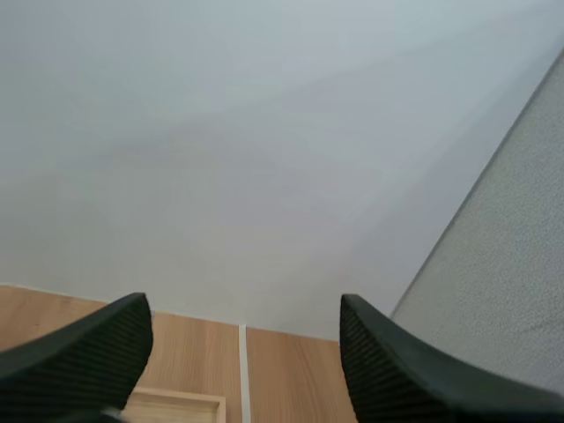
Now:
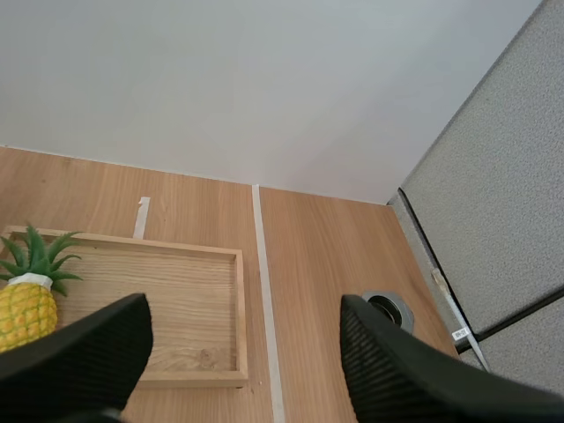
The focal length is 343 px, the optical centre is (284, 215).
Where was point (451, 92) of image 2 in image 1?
[417, 245]
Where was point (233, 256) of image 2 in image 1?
[217, 403]
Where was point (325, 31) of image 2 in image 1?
[307, 199]
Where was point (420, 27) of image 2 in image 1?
[384, 197]
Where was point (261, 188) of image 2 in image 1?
[248, 328]
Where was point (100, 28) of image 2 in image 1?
[122, 194]
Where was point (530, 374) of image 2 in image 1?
out of view
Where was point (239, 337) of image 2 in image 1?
out of view
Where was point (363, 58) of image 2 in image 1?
[339, 219]
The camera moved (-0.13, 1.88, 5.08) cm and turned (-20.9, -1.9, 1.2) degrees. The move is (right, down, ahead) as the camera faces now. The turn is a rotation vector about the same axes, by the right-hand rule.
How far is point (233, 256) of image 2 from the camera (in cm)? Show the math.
Match in image 1: (217, 403)
Lens distortion: small
Corrected for the turn = (217, 403) rotated by (20.9, 1.9, -1.2) degrees = (238, 263)
Parallax in y = 263 - 256 = 7 px, too small to triangulate
Depth by eye: about 43.8 cm
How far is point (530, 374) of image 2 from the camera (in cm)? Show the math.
Match in image 1: out of view, so can't triangulate
Depth by eye: about 40.1 cm
